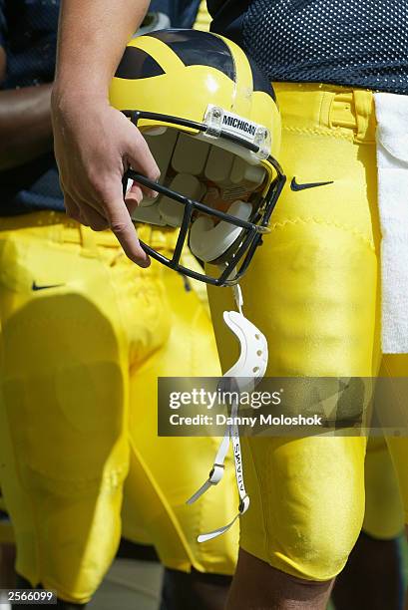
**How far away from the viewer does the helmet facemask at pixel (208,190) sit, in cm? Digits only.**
172.5

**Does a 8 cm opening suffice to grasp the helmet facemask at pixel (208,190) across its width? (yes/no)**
No.

